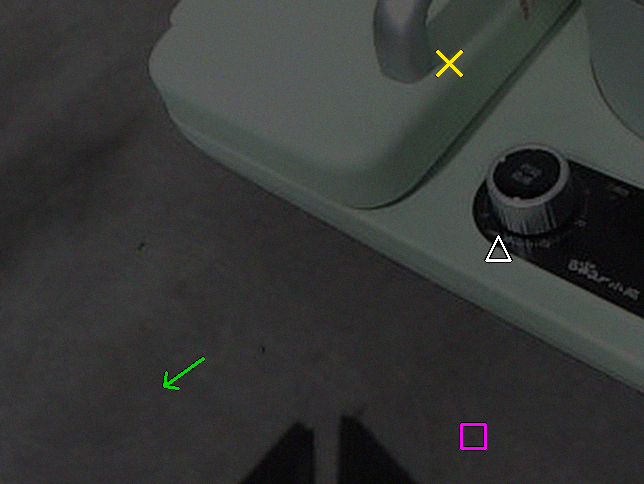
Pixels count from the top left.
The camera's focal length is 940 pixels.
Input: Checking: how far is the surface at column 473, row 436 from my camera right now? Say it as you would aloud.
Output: Forty-one centimetres
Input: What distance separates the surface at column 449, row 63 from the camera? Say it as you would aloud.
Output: Forty-one centimetres
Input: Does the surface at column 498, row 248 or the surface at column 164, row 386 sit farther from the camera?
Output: The surface at column 164, row 386
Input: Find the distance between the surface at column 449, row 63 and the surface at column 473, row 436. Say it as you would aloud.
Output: Sixteen centimetres
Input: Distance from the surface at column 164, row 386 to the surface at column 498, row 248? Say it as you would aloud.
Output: Nineteen centimetres
